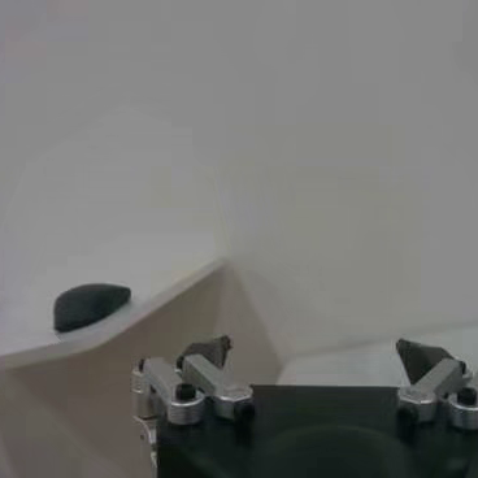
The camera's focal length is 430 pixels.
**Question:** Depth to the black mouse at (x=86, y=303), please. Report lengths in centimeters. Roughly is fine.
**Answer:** 46

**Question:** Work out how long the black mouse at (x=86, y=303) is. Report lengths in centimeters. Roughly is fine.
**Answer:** 9

